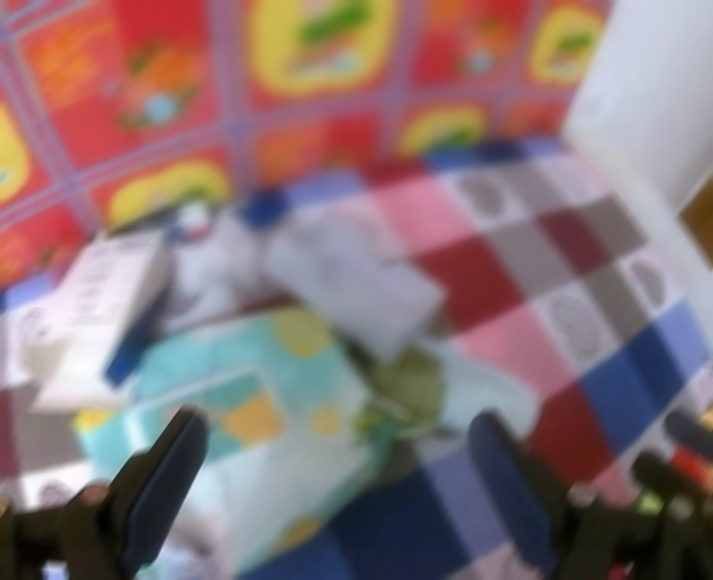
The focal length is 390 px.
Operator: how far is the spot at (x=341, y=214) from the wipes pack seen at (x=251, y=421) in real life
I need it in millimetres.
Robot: They're about 201 mm apart.
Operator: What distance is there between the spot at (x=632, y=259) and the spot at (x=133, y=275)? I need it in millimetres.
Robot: Roughly 486 mm in a straight line.
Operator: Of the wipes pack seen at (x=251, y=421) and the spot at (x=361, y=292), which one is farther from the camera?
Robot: The spot at (x=361, y=292), it's more distant.
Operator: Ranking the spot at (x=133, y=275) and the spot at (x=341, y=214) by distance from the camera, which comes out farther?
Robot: I'd go with the spot at (x=341, y=214).
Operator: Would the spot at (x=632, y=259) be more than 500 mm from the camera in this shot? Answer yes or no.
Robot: no
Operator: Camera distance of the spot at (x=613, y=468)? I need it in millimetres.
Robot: I'd say 240 mm.
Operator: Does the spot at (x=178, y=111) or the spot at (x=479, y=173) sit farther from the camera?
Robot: That would be the spot at (x=479, y=173).
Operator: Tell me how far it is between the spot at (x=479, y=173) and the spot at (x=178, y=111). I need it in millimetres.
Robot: I'd say 302 mm.
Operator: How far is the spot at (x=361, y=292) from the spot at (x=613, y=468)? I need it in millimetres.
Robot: Just about 252 mm.
